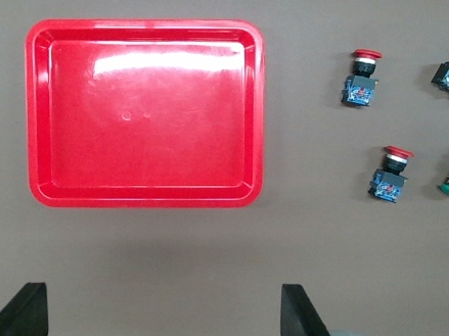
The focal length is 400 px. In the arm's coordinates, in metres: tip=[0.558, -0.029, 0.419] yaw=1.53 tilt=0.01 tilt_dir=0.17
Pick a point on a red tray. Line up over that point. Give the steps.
Red tray: at (144, 113)
Spot straight below the gripper: (183, 156)
Offset right in the image ≈ -0.055 m
Offset up in the image ≈ 0.066 m
Image right, in the arm's axes = (cos(yaw), sin(yaw)) = (cos(1.53), sin(1.53)) = (0.041, 0.999)
Image up, in the arm's axes = (-sin(yaw), cos(yaw)) = (-0.999, 0.041)
Move = offset right × image right + offset up × image up = -0.055 × (0.041, 0.999) + 0.066 × (-0.999, 0.041) = (-0.068, -0.052) m
Target = tip + move = (0.558, -0.029) + (-0.068, -0.052) = (0.490, -0.081) m
Distance to move = √((-0.068)² + (-0.052)²) = 0.086 m
Lined up to begin with (within 0.02 m)? 0.086 ≥ 0.02, so no
